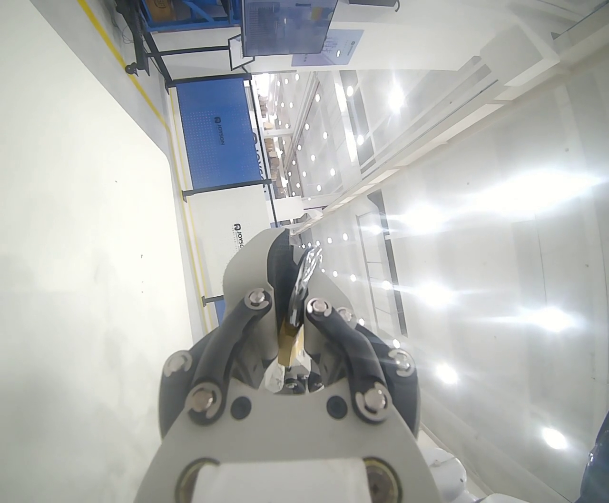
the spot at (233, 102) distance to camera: 3.04 metres
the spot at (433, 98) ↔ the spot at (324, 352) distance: 4.58 metres
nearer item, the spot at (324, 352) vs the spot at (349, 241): the spot at (324, 352)
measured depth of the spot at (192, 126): 2.97 metres
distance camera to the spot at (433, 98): 3.37 metres
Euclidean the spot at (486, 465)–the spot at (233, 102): 6.99 metres
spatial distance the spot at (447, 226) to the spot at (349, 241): 2.65 metres
